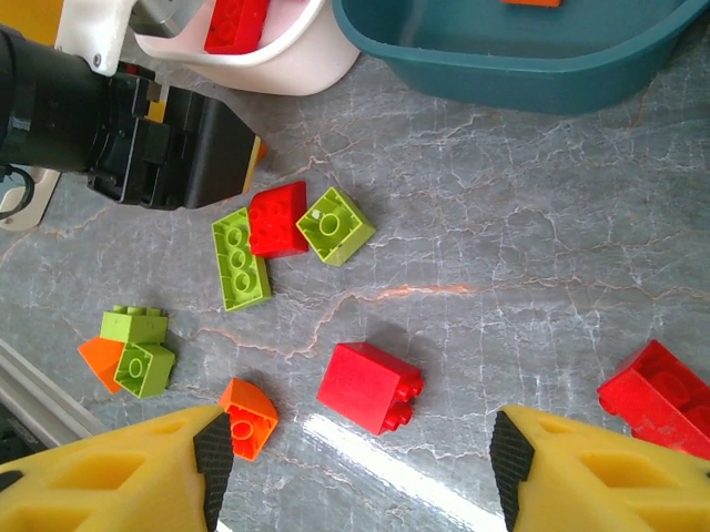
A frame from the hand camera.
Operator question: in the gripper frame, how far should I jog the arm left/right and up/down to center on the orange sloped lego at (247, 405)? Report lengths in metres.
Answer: 0.066m to the left, then 0.114m down
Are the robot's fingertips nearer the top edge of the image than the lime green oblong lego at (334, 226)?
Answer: no
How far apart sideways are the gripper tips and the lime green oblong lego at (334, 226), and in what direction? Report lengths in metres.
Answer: 0.015m to the left
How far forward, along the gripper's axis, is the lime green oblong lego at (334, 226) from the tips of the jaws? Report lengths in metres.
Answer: 0.169m
